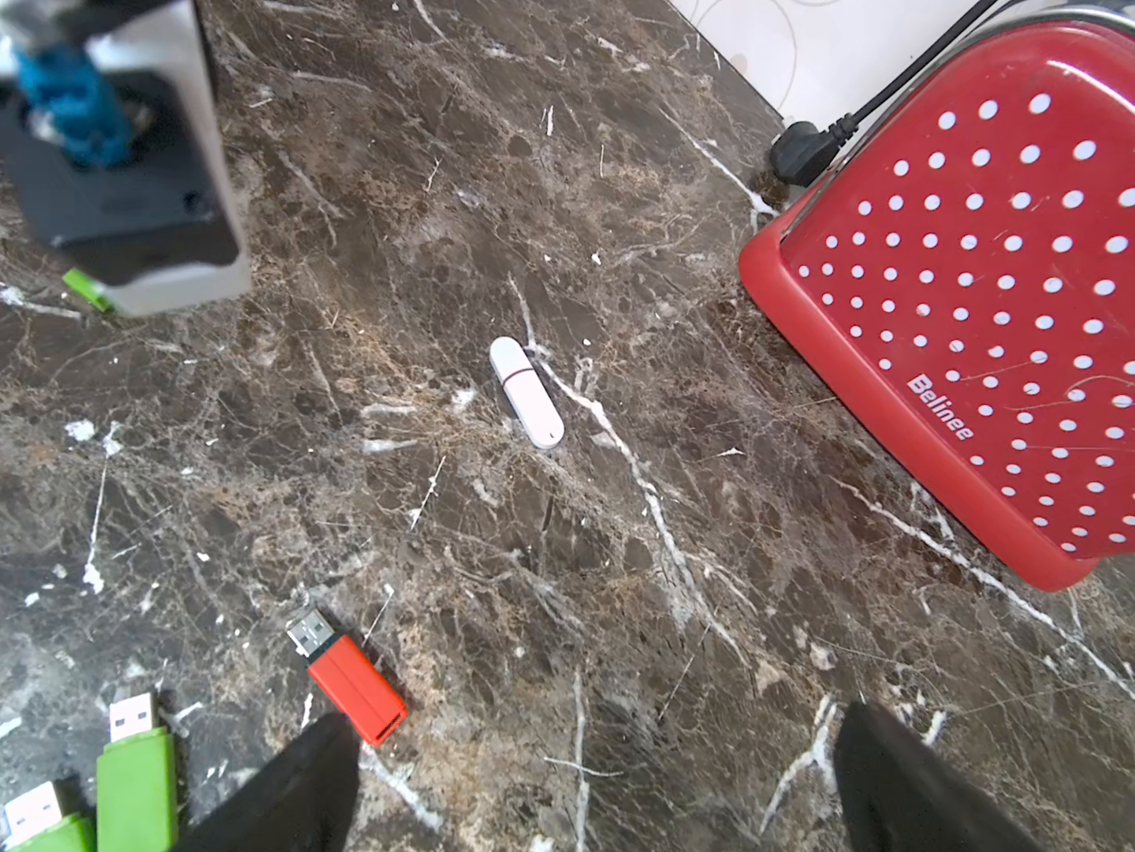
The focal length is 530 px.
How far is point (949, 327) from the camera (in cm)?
27.1
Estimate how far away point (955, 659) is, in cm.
30.4
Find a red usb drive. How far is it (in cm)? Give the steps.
Pixel: (354, 684)
Opposite edges: (299, 619), (392, 730)
Span in pixels = sqrt((392 - 299)^2 + (730 - 619)^2) = 145 px
Actual span: about 5.4 cm
Depth = focal length * actual span / span in pixels = 530 * 5.4 / 145 = 19.7 cm
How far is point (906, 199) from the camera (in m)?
0.254
